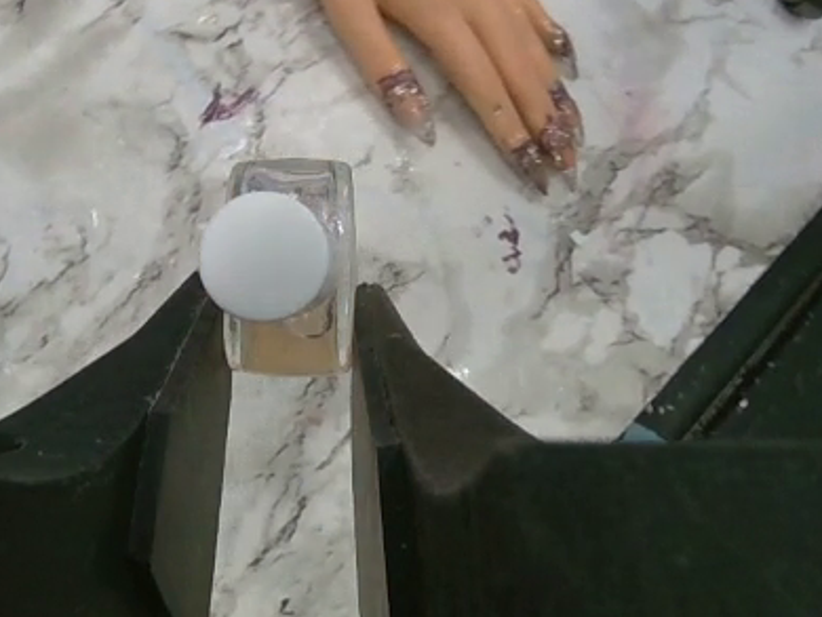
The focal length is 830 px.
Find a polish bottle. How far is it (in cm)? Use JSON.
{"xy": [277, 251], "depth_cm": 12.1}
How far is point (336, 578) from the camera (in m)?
0.30
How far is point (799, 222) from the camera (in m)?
0.41
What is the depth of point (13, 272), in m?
0.29
